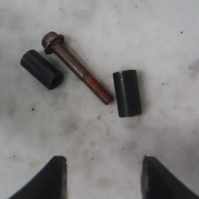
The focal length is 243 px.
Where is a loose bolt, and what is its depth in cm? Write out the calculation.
Pixel: (77, 65)
Opposite edges: (46, 34), (97, 96)
Apparent span = sqrt((97 - 46)**2 + (96 - 34)**2) = 80 px
Actual span ~ 6.5 cm
Depth = focal length * actual span / apparent span = 243 * 6.5 / 80 = 19.7 cm
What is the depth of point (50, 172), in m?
0.096
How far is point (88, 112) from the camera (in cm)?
20.7
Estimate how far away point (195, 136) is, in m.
0.178
